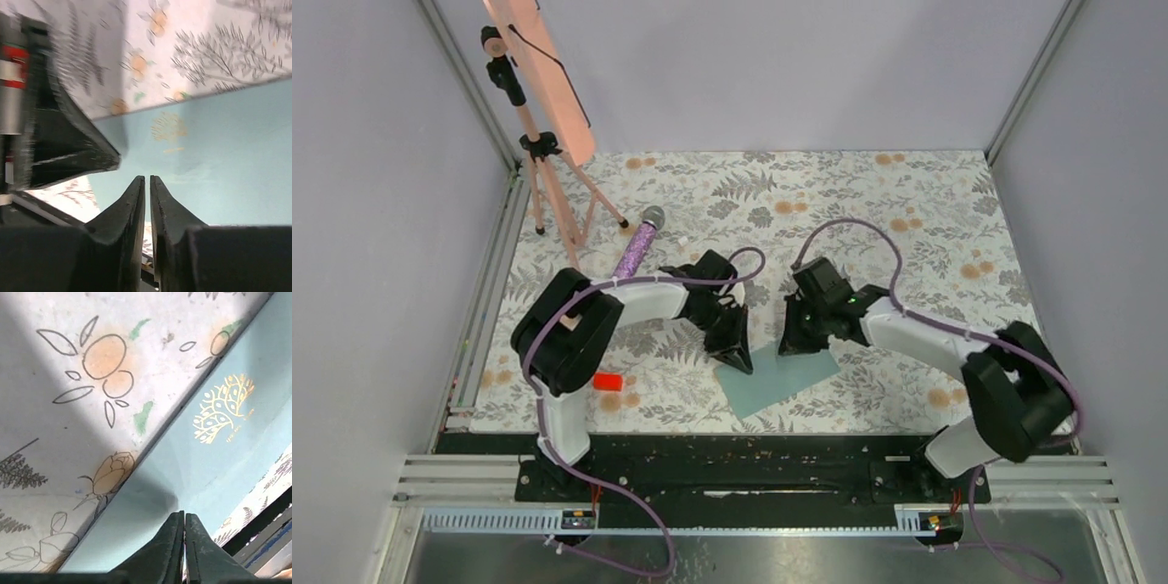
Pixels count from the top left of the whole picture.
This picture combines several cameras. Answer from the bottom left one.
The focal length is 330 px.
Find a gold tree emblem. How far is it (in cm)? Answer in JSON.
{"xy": [222, 408], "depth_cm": 13.3}
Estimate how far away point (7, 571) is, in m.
0.11
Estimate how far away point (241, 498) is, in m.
0.21
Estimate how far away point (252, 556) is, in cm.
34.5
